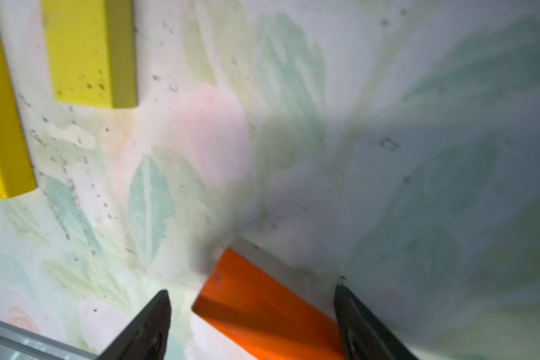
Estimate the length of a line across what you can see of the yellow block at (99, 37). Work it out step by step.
Actual size ≈ 3.2 cm
Edge pixels: (46, 40), (133, 36)
Apparent size = √((133 - 46)² + (40 - 36)²) = 87 px
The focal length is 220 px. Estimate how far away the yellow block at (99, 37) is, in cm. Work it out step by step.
Depth = focal length · actual size / apparent size = 220 · 3.2 / 87 = 8.1 cm
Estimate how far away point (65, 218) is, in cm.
12.5
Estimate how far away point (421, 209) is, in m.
0.078
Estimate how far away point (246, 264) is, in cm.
10.1
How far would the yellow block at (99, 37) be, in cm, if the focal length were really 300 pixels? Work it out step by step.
Depth = focal length · actual size / apparent size = 300 · 3.2 / 87 = 11.0 cm
